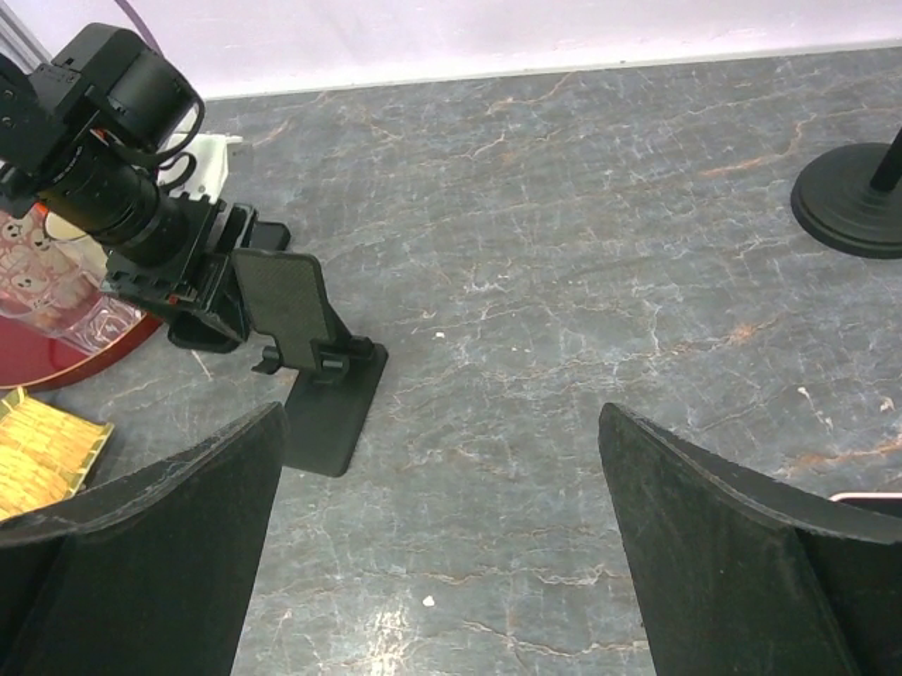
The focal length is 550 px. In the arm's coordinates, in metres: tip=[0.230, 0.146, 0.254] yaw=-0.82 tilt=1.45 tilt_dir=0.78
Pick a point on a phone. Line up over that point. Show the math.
Phone: at (875, 500)
Where the gripper would land: (533, 575)
Gap right in the image ≈ 0.204 m
Gap up in the image ≈ 0.030 m
Image right, in the arm's axes = (cos(yaw), sin(yaw)) = (cos(-0.82), sin(-0.82)) = (0.682, -0.731)
Image up, in the arm's axes = (-sin(yaw), cos(yaw)) = (0.731, 0.682)
Move = gap right * image right + gap up * image up = 0.204 * (0.682, -0.731) + 0.030 * (0.731, 0.682) = (0.161, -0.129) m
Target = tip + move = (0.230, 0.146) + (0.161, -0.129) = (0.391, 0.017) m
Distance to move = sqrt(0.161^2 + (-0.129)^2) = 0.206 m
Lined up before the move (within 0.02 m)? 0.206 >= 0.02, so no
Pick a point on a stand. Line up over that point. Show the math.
Stand: at (847, 200)
Where the gripper would land: (533, 575)
Gap right in the image ≈ 0.268 m
Gap up in the image ≈ 0.257 m
Image right, in the arm's axes = (cos(yaw), sin(yaw)) = (cos(-0.82), sin(-0.82)) = (0.682, -0.731)
Image up, in the arm's axes = (-sin(yaw), cos(yaw)) = (0.731, 0.682)
Move = gap right * image right + gap up * image up = 0.268 * (0.682, -0.731) + 0.257 * (0.731, 0.682) = (0.371, -0.021) m
Target = tip + move = (0.230, 0.146) + (0.371, -0.021) = (0.601, 0.125) m
Distance to move = sqrt(0.371^2 + (-0.021)^2) = 0.372 m
Lined up before the move (within 0.02 m)? 0.372 >= 0.02, so no
